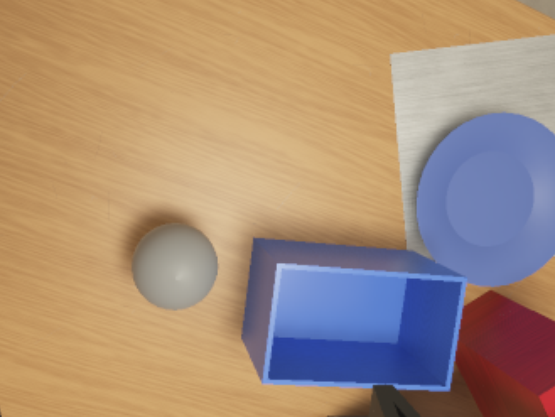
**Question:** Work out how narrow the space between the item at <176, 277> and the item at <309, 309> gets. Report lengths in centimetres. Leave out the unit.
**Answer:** 3.3

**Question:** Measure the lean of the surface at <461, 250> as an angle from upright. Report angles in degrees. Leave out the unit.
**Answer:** 68

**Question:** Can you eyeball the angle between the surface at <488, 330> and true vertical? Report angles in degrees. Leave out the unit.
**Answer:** 0

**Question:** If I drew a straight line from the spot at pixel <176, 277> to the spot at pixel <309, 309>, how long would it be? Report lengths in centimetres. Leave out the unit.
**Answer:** 14.5

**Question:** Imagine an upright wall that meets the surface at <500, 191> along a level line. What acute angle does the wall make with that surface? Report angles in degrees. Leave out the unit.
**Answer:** 90

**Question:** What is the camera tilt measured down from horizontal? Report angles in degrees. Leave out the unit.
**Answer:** 73

